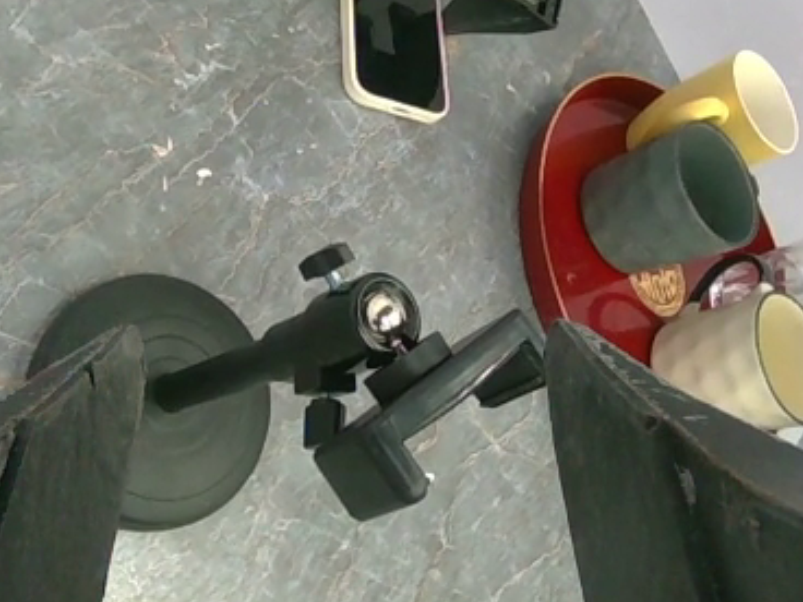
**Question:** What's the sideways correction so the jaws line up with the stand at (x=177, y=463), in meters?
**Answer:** left by 0.073 meters

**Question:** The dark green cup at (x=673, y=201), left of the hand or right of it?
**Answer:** right

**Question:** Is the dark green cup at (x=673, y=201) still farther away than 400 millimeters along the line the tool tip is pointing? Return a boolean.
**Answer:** false

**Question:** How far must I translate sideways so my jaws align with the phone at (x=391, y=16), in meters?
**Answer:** right by 0.027 meters

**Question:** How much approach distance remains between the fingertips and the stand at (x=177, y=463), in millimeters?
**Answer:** 76 millimeters

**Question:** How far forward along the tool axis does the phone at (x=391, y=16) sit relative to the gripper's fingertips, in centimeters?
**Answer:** 37.2 centimeters

